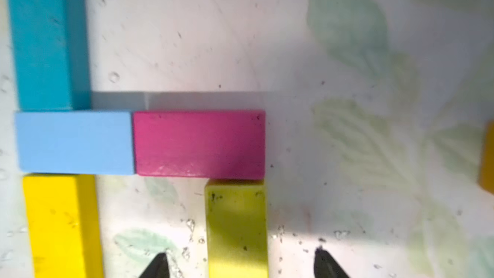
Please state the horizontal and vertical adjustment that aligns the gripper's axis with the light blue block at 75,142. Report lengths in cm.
left 7.9 centimeters, up 2.5 centimeters
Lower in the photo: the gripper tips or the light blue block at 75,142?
the gripper tips
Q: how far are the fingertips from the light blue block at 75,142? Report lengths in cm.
9.0 centimeters
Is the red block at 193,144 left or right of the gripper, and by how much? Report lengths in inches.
left 0.9 inches
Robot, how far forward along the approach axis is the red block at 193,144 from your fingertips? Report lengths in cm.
3.3 centimeters
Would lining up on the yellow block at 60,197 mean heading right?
no
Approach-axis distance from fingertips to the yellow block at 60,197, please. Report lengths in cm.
3.0 centimeters
